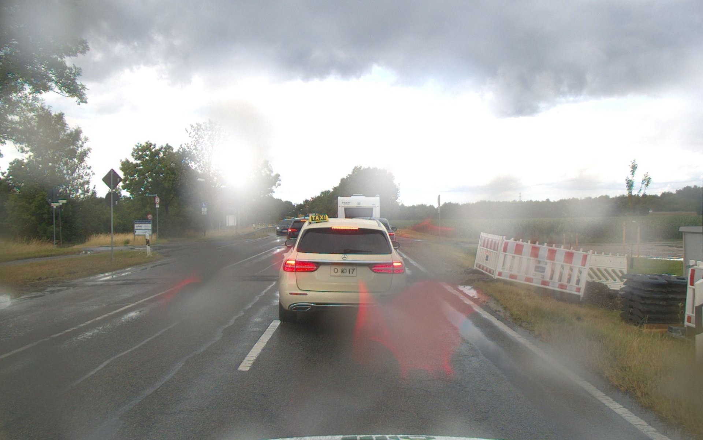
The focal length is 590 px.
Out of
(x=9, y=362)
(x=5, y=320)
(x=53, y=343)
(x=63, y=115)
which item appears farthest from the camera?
(x=63, y=115)

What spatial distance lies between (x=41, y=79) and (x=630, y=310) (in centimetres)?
2401

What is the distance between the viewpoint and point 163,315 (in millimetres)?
9195

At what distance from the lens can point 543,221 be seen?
4740 centimetres

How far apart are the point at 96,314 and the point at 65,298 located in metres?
2.77

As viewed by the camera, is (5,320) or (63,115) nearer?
(5,320)

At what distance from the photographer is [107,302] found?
11.1 m

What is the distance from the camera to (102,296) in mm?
11942

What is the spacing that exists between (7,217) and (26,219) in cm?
1021

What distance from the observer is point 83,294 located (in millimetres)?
12483

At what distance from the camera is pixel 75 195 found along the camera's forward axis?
68.6m

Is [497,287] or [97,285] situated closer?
[497,287]

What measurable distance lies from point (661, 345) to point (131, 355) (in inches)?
233

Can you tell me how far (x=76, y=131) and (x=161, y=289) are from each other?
1981 centimetres

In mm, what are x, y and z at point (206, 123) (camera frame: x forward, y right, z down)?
(63757, -16256, -9588)

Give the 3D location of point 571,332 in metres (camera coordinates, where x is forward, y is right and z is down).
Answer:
(7.54, 2.74, 1.41)

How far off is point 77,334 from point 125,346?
3.77 ft

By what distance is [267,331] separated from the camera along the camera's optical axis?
25.8 ft

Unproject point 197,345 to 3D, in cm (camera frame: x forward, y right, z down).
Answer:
(708, -191, 147)

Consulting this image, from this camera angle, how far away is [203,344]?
7.14 meters

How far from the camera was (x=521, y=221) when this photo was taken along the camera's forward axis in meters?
47.2

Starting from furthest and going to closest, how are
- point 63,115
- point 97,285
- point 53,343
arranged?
1. point 63,115
2. point 97,285
3. point 53,343

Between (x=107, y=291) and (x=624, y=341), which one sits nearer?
(x=624, y=341)
